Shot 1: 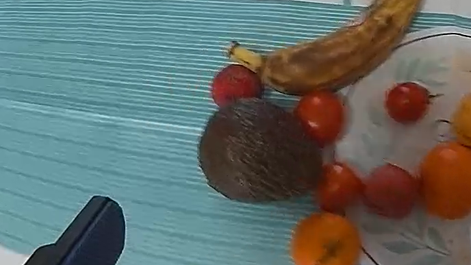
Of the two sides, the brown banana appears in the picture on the right.
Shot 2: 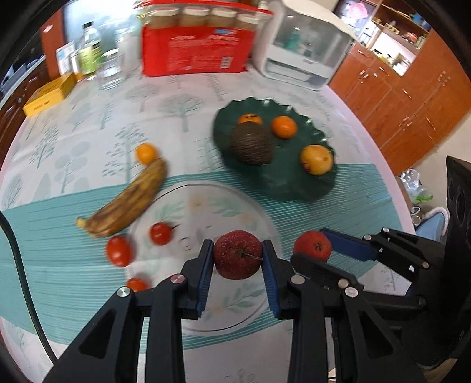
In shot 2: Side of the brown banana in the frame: left.
